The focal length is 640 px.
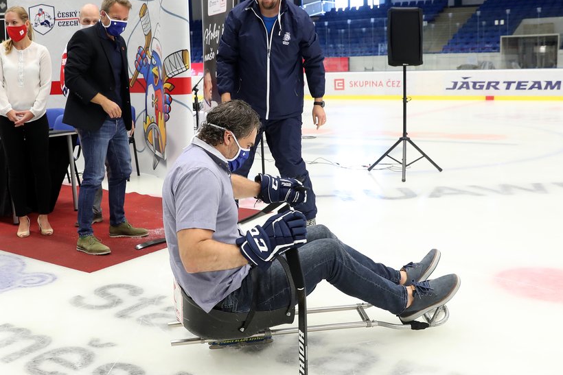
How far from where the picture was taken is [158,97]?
5.88 m

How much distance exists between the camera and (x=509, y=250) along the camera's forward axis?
3605mm

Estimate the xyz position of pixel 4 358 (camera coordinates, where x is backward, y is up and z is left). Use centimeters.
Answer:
(-232, -64, 103)

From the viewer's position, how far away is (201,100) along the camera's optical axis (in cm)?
1311

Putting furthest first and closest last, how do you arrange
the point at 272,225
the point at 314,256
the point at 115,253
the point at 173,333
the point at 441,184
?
the point at 441,184
the point at 115,253
the point at 173,333
the point at 314,256
the point at 272,225

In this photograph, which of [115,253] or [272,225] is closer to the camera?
[272,225]

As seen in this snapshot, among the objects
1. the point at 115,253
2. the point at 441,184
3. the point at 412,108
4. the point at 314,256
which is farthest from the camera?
the point at 412,108

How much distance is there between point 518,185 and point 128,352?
3.99m

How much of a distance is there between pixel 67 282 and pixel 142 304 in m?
0.52

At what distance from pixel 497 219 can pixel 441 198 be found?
0.72m

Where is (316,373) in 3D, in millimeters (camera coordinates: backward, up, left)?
(-2201, -637, -118)

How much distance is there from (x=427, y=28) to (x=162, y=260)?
43.1ft

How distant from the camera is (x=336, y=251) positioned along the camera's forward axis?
2176mm

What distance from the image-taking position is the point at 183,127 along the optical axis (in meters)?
5.69

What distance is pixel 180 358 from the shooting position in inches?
91.3

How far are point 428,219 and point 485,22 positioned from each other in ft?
37.5

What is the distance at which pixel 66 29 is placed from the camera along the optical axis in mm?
7026

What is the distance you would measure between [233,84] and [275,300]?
202 centimetres

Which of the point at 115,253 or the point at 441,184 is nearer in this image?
the point at 115,253

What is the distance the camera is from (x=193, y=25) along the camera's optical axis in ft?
83.7

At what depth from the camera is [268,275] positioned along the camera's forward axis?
2109 mm

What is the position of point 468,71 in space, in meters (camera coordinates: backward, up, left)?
(-14.13, 2.55, -4.09)
